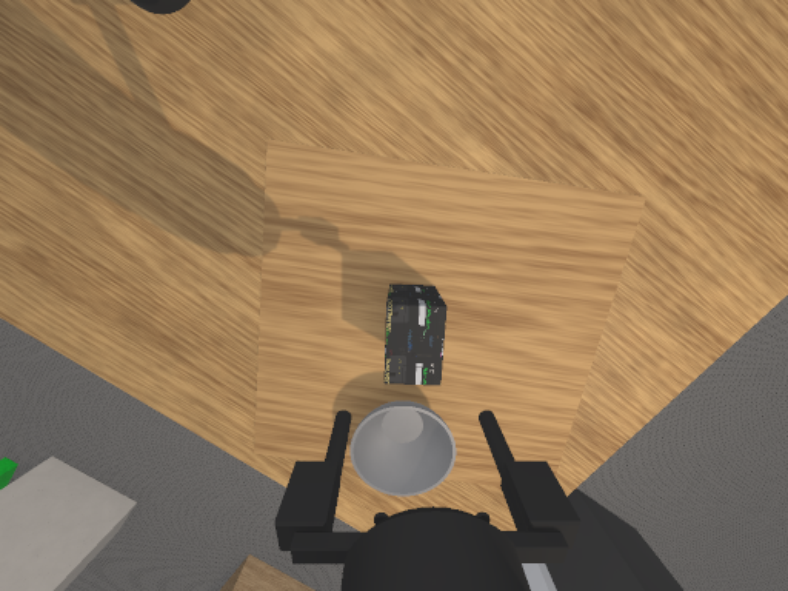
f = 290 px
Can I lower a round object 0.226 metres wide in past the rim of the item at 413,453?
No
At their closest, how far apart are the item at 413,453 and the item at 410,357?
Approximately 0.051 metres
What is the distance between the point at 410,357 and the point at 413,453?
Approximately 0.193 metres
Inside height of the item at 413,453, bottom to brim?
Approximately 0.049 metres
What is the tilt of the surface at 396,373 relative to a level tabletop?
Approximately 0°
